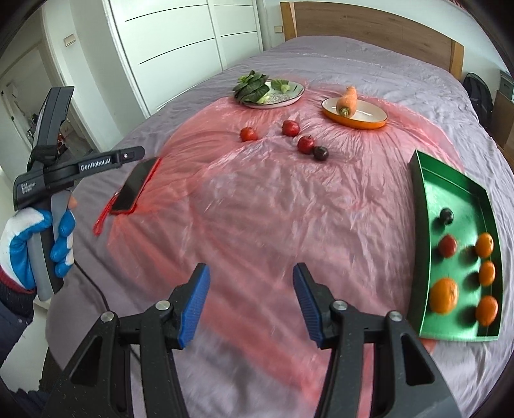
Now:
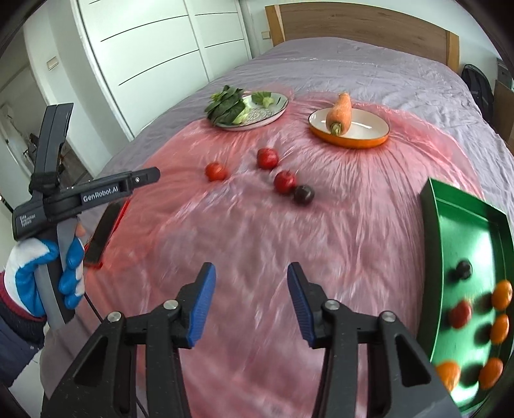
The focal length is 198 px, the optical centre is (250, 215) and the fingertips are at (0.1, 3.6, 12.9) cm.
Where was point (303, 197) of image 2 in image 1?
[321, 154]
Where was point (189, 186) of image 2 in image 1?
[225, 144]
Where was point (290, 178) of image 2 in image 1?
[311, 141]
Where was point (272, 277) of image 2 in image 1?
[302, 204]
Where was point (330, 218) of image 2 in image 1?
[341, 169]
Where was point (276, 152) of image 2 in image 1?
[298, 124]
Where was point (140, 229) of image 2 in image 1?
[180, 175]
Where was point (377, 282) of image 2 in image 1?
[379, 211]
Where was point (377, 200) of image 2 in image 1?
[376, 161]
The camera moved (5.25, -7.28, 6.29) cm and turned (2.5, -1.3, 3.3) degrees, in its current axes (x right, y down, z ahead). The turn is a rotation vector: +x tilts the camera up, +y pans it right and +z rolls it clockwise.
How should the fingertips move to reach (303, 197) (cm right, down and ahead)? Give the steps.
Same point in image 1: (321, 154)
Lens distortion: too large to triangulate
Depth by eye ≈ 24.4 cm
Right of the camera ≈ 6.7 cm
Down from the camera ≈ -2.3 cm
From the fingertips = (right, down, depth) − fingertips = (6.7, -2.3, 24.4) − (0.1, 3.6, 12.9) = (6.6, -5.9, 11.5) cm
Between the fingers? no
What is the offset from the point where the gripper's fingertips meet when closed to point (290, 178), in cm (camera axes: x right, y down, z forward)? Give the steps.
Same point in image 1: (311, 141)
Lens distortion: too large to triangulate
Depth by eye ≈ 25.8 cm
Right of the camera = (x − centre x) × depth / focal length = (290 − 250) × 25.8 / 198 = 5.2 cm
Down from the camera = (y − centre y) × depth / focal length = (178 − 215) × 25.8 / 198 = -4.8 cm
From the fingertips = (right, down, depth) − fingertips = (5.2, -4.8, 25.8) − (0.1, 3.6, 12.9) = (5.1, -8.4, 12.9) cm
Between the fingers? no
